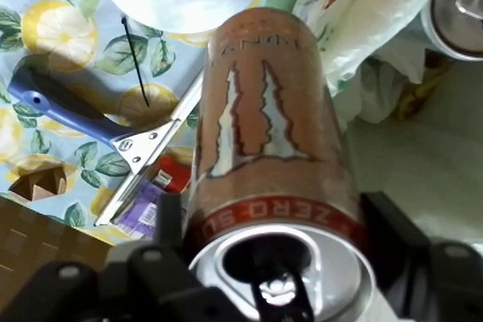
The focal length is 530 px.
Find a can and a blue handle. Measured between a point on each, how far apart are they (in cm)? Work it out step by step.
Can: pixel (275, 240), depth: about 14.3 cm
Blue handle: pixel (36, 90), depth: about 52.3 cm
Offset across the image: about 18.7 cm
Depth offset = 52.3 - 14.3 = 38.0 cm
Distance = sqrt(offset across the image^2 + depth offset^2) = sqrt(18.7^2 + 38.0^2) = 42.4 cm
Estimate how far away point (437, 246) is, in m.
0.126
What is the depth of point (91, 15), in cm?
49.9
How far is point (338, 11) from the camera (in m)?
0.281
